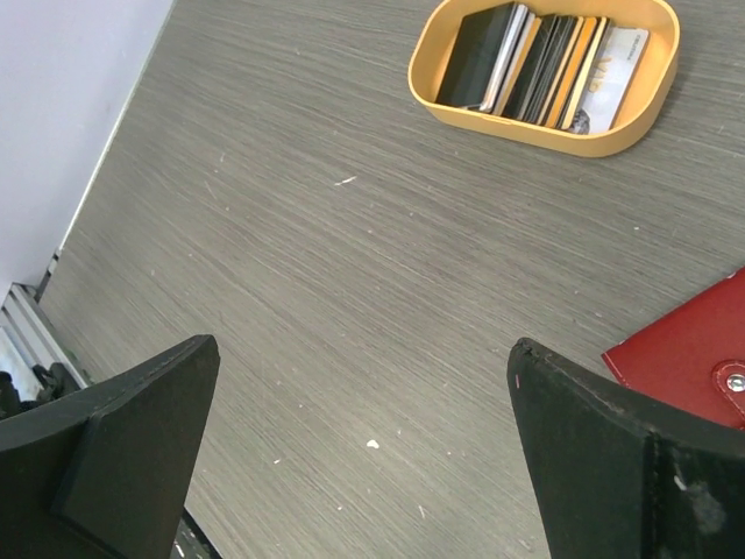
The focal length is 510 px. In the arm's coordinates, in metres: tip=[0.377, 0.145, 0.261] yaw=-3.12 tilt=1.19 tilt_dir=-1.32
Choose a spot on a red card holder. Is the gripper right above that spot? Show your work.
Red card holder: pixel (739, 358)
Spot straight below the gripper: (539, 387)
Gap right in the image: about 0.116 m
Gap up in the image: about 0.010 m
Image right, in the arm's axes = (cos(yaw), sin(yaw)) = (cos(-3.12), sin(-3.12)) = (-1.000, -0.022)
Image up, in the arm's axes = (-sin(yaw), cos(yaw)) = (0.022, -1.000)
Move = gap right * image right + gap up * image up = 0.116 * (-1.000, -0.022) + 0.010 * (0.022, -1.000) = (-0.116, -0.013) m
Target = tip + move = (0.377, 0.145) + (-0.116, -0.013) = (0.261, 0.132) m
Length of the move = sqrt((-0.116)^2 + (-0.013)^2) = 0.117 m
Lined up (within 0.02 m)? 0.117 >= 0.02, so no
